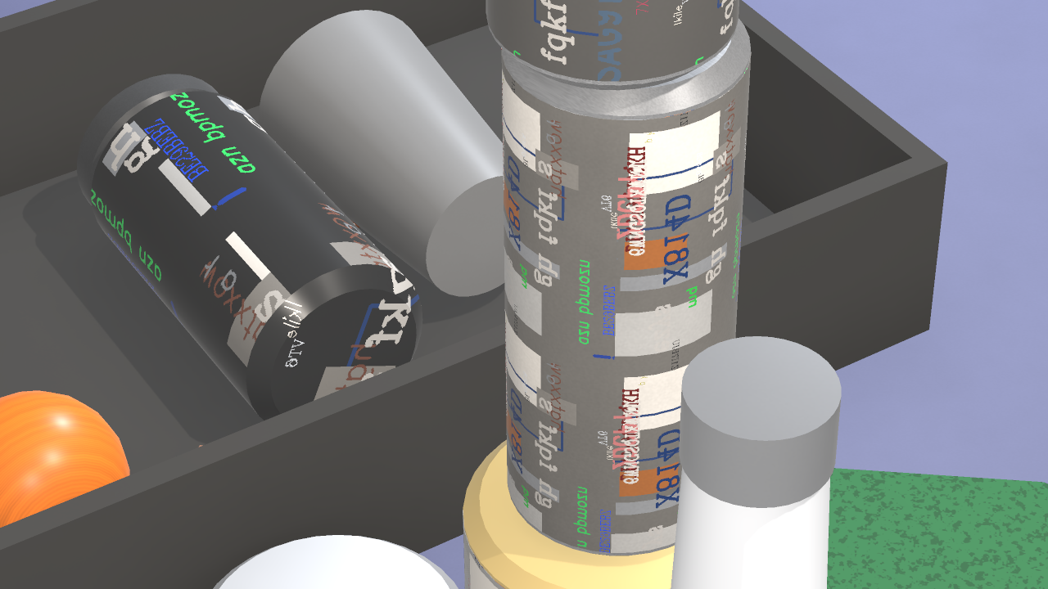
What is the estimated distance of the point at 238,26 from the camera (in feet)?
3.560

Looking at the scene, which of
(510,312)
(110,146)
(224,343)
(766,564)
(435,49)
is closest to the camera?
(766,564)

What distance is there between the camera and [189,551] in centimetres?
85.8

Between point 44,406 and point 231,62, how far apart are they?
0.817 feet

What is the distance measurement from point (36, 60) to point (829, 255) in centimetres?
30.9

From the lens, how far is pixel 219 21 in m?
1.078

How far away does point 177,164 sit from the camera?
3.190ft

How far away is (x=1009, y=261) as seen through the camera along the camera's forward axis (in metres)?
1.037

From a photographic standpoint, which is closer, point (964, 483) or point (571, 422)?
point (571, 422)

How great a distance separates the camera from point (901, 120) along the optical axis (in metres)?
1.107

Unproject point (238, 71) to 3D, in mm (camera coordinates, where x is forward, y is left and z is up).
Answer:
(1097, 112, 88)

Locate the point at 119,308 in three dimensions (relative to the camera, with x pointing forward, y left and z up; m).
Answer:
(1.014, 0.147, -0.005)

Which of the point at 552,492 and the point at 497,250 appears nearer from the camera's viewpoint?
the point at 552,492

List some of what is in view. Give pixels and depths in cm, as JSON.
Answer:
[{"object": "jar", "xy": [244, 245], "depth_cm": 93.8}]

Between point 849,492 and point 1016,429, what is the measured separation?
10.4 cm

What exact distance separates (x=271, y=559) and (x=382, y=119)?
0.637 ft

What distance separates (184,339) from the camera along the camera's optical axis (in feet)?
3.281

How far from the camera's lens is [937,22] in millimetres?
1162
